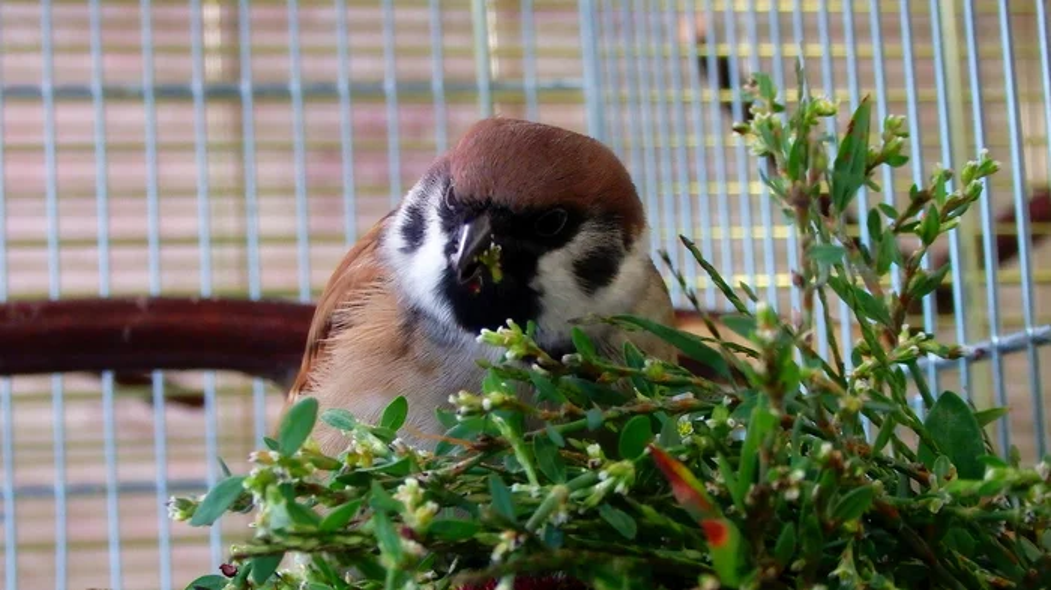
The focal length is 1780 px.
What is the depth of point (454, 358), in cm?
20.6
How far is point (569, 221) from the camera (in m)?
0.203
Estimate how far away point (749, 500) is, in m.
0.119
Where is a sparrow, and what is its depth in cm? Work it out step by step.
Location: (460, 295)
Edges: (286, 406), (631, 183)
Size in the image = sqrt((631 - 286)^2 + (406 - 183)^2) = 411 px
Real size ≈ 4.8 cm
Distance from the camera = focal length * real size / size in the image = 1780 * 4.8 / 411 = 20.8 cm
